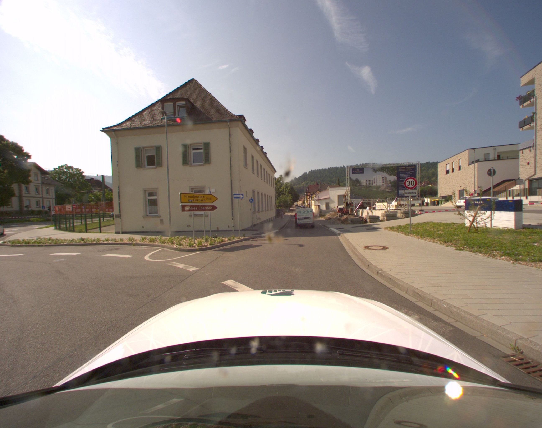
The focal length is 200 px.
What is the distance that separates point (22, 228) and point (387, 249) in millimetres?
42296

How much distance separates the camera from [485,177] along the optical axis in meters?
37.4

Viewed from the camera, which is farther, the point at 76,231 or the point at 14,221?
the point at 14,221

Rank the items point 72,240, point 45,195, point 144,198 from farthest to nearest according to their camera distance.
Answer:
point 45,195
point 144,198
point 72,240

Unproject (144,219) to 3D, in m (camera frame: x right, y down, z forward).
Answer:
(-11.00, 0.56, 17.12)

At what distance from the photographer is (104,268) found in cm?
592

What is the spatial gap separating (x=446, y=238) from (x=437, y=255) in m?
2.62

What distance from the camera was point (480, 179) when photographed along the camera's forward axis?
37.7 m

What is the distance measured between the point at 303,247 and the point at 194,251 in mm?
4458

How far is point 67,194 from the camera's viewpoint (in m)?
70.2

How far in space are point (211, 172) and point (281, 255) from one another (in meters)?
11.7

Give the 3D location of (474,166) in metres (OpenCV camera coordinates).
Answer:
(38.36, -8.84, 38.88)

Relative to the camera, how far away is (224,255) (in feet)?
23.9

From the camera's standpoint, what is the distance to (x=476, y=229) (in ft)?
25.9

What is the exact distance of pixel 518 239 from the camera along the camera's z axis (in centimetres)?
622

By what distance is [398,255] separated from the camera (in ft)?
18.7

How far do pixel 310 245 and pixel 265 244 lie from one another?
2128 mm

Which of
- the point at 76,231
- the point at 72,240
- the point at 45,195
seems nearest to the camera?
the point at 72,240

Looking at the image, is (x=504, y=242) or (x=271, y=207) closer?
(x=504, y=242)

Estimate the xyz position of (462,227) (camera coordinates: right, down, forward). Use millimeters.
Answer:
(8556, 637, 9244)

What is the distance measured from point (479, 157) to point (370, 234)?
47.8 m

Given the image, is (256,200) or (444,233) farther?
(256,200)

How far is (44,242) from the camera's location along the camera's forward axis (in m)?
12.5
